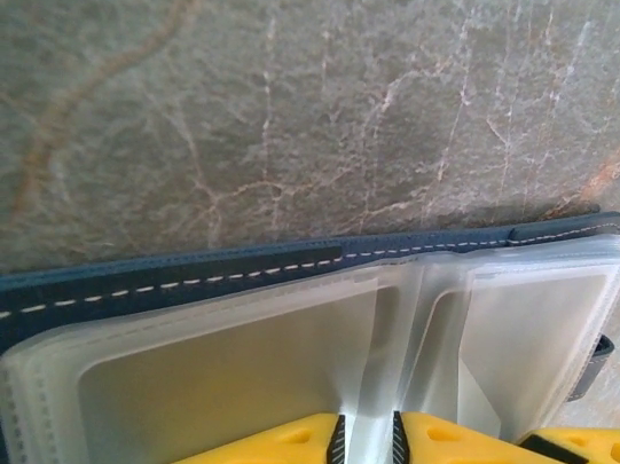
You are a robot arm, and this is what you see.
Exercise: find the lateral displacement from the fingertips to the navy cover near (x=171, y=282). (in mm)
left: 27 millimetres
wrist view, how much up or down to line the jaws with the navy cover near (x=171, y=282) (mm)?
up: 43 millimetres
